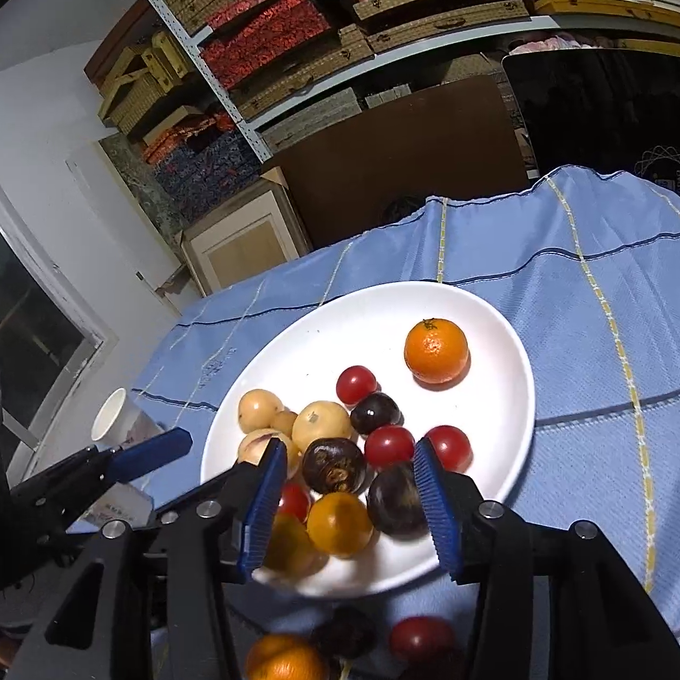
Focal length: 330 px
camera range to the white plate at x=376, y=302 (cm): 30.1
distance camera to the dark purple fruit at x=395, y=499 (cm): 16.2
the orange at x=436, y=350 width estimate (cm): 4.5
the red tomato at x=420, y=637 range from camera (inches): 4.4
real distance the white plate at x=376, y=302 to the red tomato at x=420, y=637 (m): 0.262
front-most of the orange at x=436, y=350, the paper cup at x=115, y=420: orange
